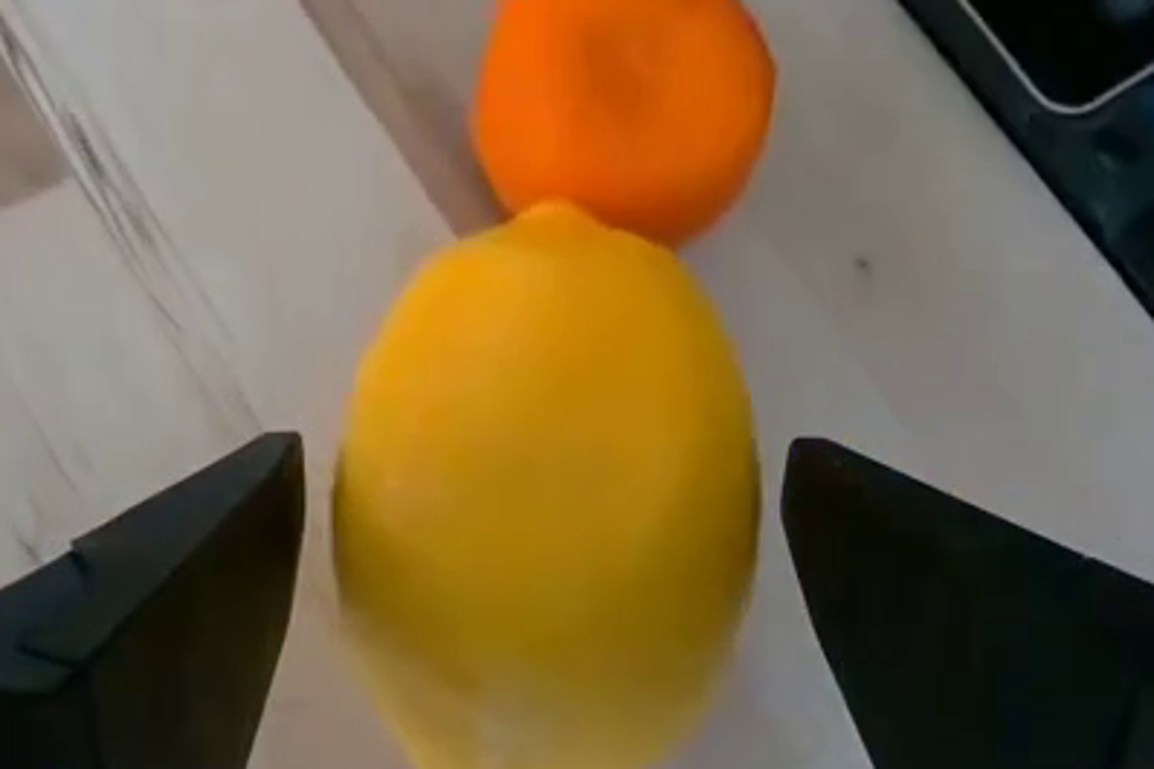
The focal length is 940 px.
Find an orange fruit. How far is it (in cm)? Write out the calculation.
Pixel: (624, 88)
Opposite edges: (482, 60), (769, 118)
Apparent size = √((769 − 482)² + (118 − 60)²) = 293 px
True size ≈ 3.9 cm
Distance from the camera = focal length × true size / apparent size = 940 × 3.9 / 293 = 12.5 cm
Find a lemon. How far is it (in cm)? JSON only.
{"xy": [543, 500], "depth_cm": 9.2}
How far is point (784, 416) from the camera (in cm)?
14.2
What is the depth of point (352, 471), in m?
0.098
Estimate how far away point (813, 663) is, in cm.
13.2
